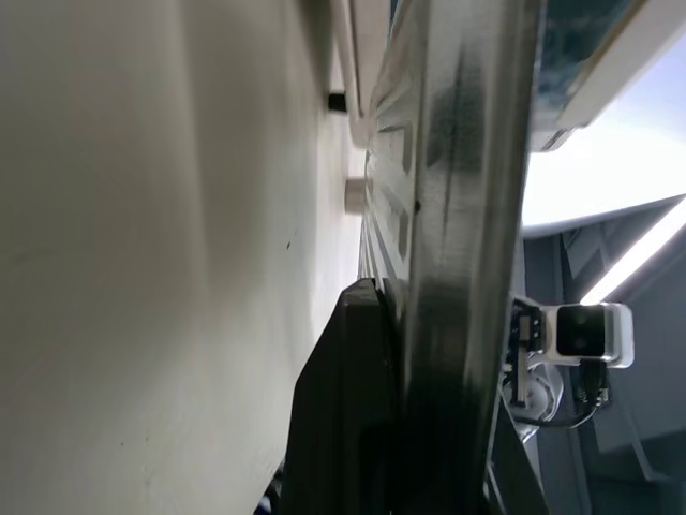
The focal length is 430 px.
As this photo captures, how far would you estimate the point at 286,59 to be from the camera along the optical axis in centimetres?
17.3

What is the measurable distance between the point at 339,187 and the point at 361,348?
10.06 inches

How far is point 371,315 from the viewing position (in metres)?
0.071

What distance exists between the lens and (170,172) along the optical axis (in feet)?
0.339

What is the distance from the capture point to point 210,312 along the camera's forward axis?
0.126m

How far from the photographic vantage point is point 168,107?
10.0 centimetres

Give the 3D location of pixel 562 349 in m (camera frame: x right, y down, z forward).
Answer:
(0.177, 0.072, 0.335)

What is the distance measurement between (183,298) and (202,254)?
1.4 centimetres

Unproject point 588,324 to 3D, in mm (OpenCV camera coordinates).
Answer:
(198, 53, 334)

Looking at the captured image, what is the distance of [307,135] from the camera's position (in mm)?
215

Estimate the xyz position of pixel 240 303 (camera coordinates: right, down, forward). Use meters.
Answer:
(-0.035, 0.015, 0.145)

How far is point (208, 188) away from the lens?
0.119 metres

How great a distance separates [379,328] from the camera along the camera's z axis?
0.069 m

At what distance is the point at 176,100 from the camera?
10.2 centimetres
